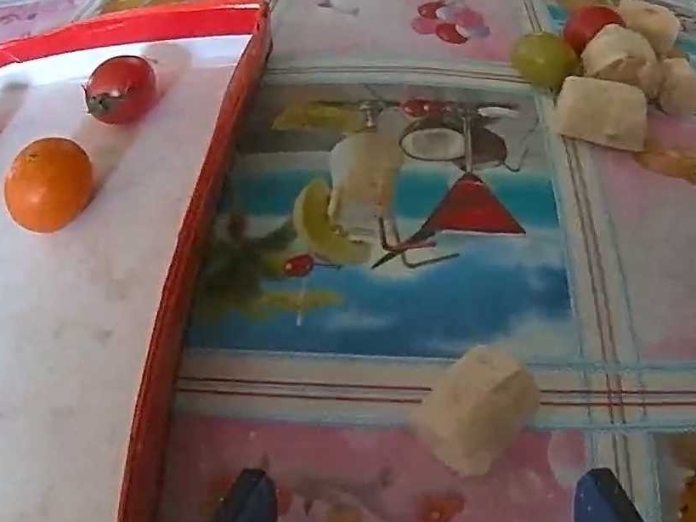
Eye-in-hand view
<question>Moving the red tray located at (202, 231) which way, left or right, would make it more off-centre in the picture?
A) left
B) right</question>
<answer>A</answer>
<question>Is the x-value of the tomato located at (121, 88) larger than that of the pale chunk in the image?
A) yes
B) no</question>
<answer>B</answer>
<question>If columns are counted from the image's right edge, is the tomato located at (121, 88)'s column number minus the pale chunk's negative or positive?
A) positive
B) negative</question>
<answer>A</answer>
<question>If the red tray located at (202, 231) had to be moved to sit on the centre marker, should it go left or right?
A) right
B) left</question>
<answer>A</answer>
